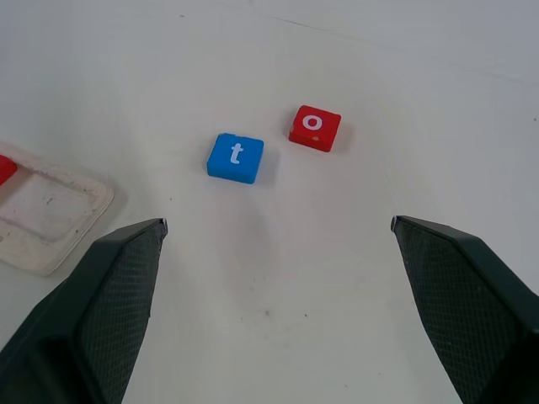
Could you tell me the width of the blue block @ <234, 159>?
[1] 6.4 cm
[2] 4.5 cm
[3] 9.1 cm
[4] 3.2 cm
Answer: [4]
How wide is the red block @ <315, 126> from the gripper's point of view?
[1] 1.6 cm
[2] 0.8 cm
[3] 3.1 cm
Answer: [3]
Report the point-to-point distance between the blue block @ <234, 159> and the red block @ <315, 126>.
[1] 9.8 cm
[2] 6.4 cm
Answer: [2]
At what distance from the camera does the blue block @ <234, 159> appear?
[1] 21.4 cm
[2] 42.9 cm
[3] 10.6 cm
Answer: [1]
